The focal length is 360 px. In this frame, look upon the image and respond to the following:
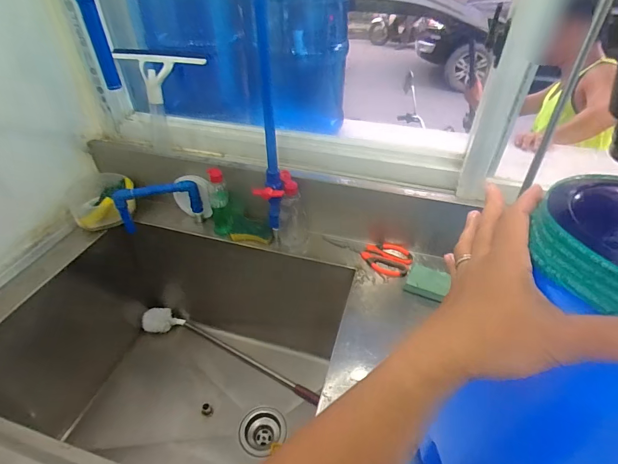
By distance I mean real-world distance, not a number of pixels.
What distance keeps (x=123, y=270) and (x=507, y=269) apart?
97.3cm

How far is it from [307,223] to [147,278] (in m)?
0.55

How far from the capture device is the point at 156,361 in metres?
1.05

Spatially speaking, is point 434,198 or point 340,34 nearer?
point 434,198

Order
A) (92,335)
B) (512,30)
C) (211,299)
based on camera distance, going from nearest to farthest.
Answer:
(512,30), (92,335), (211,299)

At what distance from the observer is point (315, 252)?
85.9 centimetres

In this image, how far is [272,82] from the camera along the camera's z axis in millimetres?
936

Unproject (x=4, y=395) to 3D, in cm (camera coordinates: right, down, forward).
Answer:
(-62.9, 33.7, 75.1)

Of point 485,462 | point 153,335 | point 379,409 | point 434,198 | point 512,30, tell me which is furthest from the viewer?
point 153,335

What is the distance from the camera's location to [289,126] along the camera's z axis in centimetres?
98.9

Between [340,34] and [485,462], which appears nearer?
[485,462]

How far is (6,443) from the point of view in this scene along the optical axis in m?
0.69

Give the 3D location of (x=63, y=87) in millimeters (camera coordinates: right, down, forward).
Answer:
(-542, -318, 804)

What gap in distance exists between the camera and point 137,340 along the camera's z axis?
1.01m

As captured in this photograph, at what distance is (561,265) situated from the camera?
0.22 metres

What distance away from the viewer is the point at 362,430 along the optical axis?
231 mm

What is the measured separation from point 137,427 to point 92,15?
973mm

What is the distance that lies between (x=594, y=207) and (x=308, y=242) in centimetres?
60.8

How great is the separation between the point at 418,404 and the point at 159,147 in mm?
858

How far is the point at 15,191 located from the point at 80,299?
0.27 metres

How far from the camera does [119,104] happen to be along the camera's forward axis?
91.7 centimetres

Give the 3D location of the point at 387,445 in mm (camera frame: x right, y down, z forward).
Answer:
(50, 136, 232)

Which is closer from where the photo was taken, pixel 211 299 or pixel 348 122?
pixel 348 122
